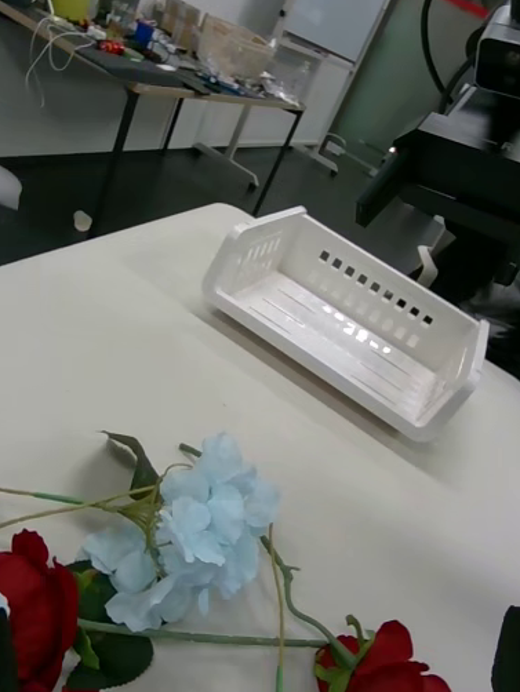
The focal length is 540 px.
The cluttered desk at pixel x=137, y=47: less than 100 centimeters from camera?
no

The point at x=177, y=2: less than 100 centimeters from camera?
no

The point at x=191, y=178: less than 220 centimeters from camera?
no

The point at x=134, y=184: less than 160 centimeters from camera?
no

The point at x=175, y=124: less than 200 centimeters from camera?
no

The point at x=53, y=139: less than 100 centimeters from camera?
no

